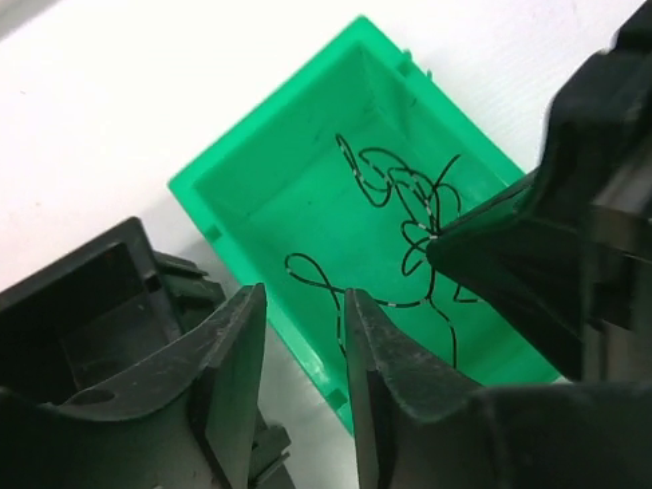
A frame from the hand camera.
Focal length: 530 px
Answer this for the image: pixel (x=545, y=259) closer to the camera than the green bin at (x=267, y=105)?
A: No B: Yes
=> B
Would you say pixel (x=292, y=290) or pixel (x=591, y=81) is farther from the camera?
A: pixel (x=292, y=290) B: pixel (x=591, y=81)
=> A
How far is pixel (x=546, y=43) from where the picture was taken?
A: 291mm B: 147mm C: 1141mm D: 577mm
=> A
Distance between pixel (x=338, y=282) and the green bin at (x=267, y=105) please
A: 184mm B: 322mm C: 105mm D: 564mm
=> C
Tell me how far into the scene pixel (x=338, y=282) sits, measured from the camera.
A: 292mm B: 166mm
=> A
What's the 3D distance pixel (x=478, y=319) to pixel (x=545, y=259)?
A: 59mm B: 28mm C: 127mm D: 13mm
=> C
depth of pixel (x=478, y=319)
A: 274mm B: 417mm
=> A
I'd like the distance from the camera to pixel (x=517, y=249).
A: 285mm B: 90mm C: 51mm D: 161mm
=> D
